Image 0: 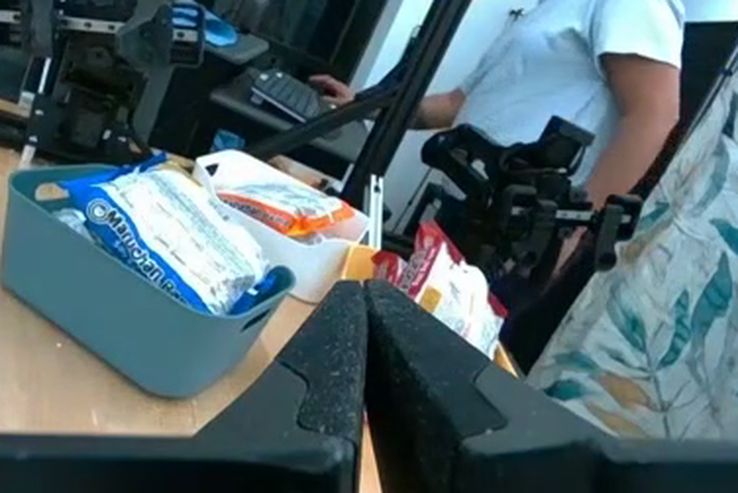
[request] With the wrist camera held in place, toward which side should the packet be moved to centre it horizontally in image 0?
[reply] right
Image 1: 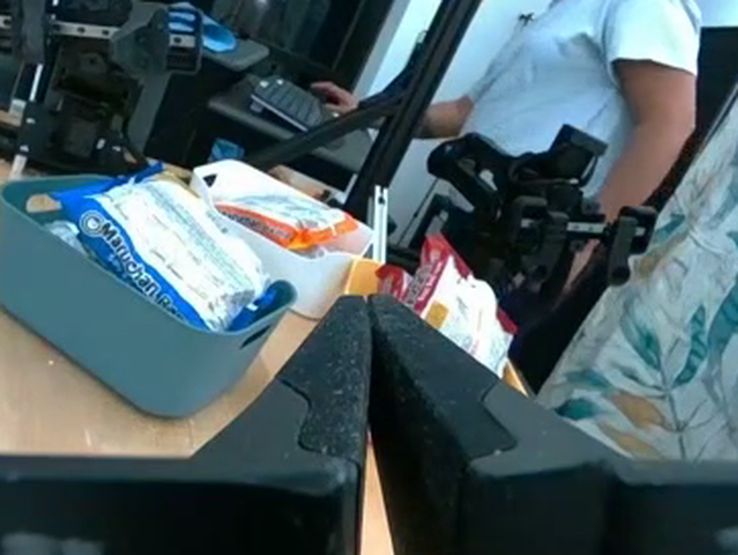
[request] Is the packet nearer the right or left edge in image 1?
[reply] left
